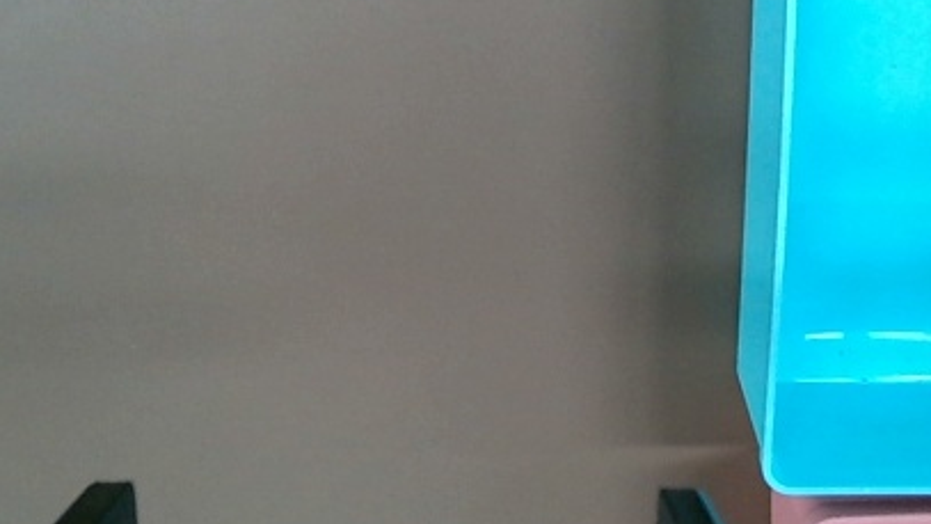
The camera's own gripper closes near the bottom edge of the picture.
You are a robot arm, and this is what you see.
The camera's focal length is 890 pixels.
fingertip plane to the blue bin at pixel 769,207 ... 254 millimeters
tool-frame planar fingertip move to the blue bin at pixel 769,207 ... 157 millimeters right and 21 millimeters up
